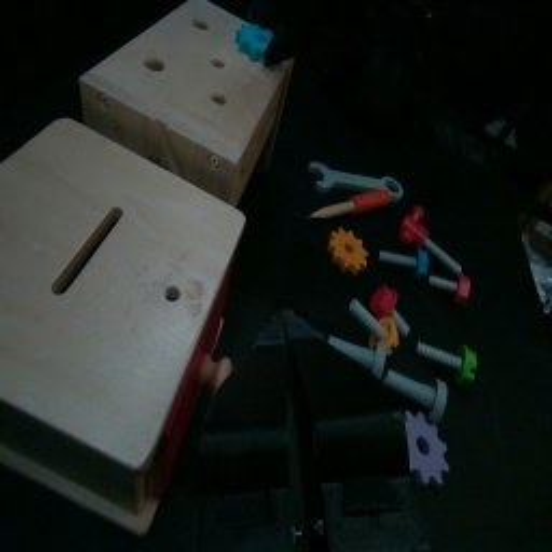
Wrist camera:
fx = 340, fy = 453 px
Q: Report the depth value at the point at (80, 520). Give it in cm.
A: ~19.7cm
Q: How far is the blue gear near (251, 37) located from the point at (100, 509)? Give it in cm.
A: ~31.7cm
